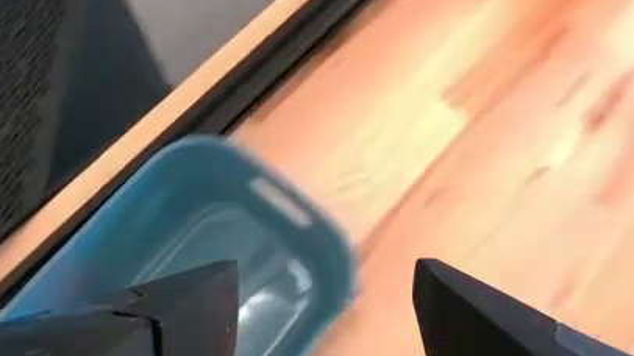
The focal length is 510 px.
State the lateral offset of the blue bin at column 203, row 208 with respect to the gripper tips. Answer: Left: 2.0 inches
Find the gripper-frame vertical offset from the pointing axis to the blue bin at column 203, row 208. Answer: Down: 1.6 inches
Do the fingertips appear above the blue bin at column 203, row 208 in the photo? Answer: No
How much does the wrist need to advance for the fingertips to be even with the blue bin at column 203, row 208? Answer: Approx. 5.8 inches
